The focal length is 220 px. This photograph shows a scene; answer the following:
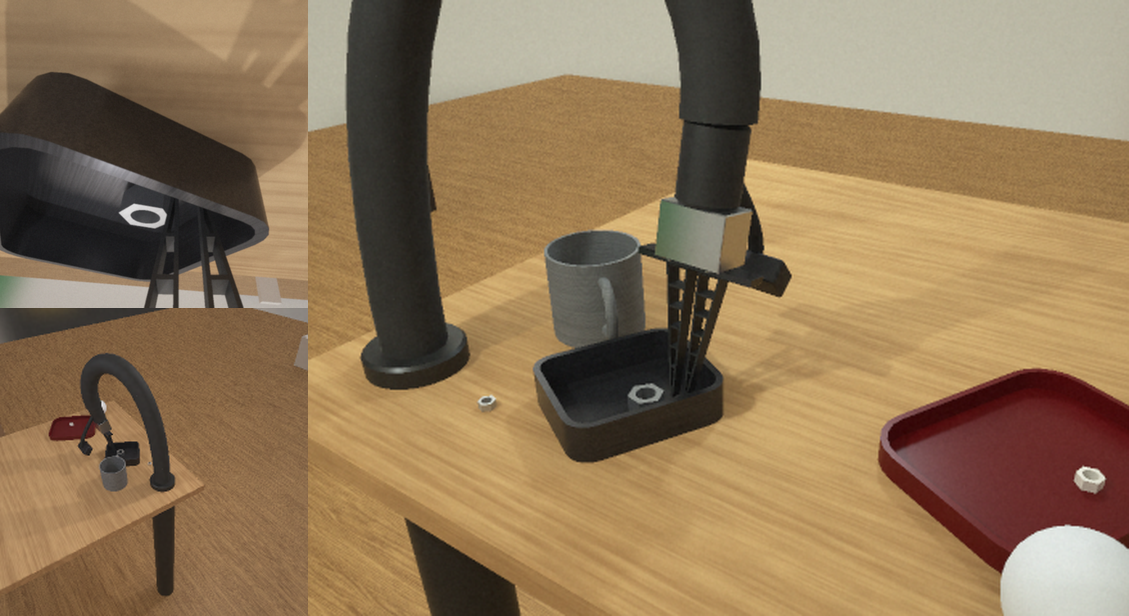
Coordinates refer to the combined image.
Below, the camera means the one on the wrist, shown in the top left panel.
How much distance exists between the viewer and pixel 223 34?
0.215ft

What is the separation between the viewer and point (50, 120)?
0.07 m

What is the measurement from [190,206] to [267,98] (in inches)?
3.19

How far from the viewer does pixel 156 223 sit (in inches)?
5.11

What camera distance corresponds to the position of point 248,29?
64mm

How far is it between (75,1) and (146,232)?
0.15 m

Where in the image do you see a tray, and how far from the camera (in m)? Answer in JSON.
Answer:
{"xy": [87, 201], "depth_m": 0.148}

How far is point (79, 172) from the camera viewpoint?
125 mm

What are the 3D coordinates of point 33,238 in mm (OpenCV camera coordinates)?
(-81, 57, 160)

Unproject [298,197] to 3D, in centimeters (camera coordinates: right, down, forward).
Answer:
(8.3, 2.5, 12.2)

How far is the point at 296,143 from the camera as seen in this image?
93mm

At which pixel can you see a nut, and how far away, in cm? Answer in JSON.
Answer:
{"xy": [144, 202], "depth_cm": 11.7}

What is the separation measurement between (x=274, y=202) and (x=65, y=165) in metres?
0.12

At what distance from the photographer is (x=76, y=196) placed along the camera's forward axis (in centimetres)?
14.5

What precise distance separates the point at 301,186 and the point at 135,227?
0.12m

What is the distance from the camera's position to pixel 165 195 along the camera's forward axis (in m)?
0.12

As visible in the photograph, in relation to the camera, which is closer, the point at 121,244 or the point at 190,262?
the point at 190,262
